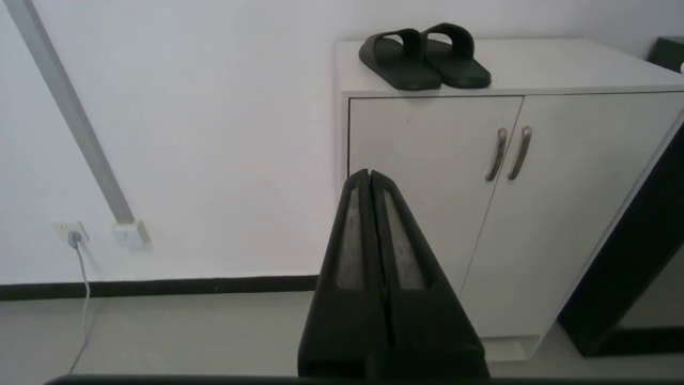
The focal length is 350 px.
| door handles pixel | 499,155 |
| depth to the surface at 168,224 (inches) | 33.6 |
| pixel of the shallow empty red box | shallow empty red box not found |
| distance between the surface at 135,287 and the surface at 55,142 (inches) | 17.3 |
